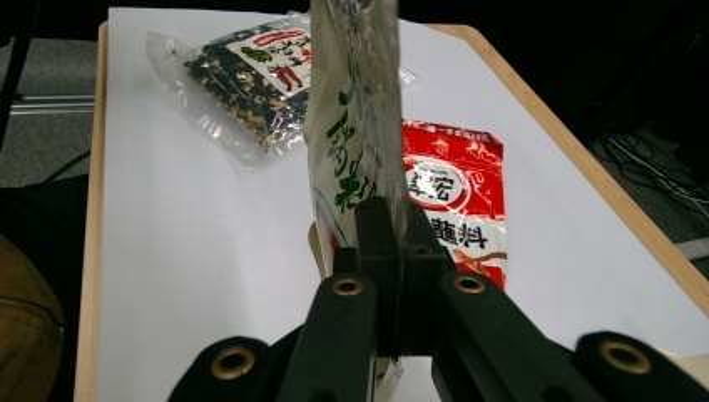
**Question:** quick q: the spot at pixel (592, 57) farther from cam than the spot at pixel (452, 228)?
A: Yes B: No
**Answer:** A: Yes

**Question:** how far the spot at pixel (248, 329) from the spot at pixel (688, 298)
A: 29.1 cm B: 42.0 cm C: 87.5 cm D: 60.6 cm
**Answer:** B: 42.0 cm

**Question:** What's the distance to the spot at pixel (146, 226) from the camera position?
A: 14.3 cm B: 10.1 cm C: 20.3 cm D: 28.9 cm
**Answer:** D: 28.9 cm

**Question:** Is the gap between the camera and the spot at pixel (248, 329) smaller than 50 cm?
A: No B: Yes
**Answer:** B: Yes

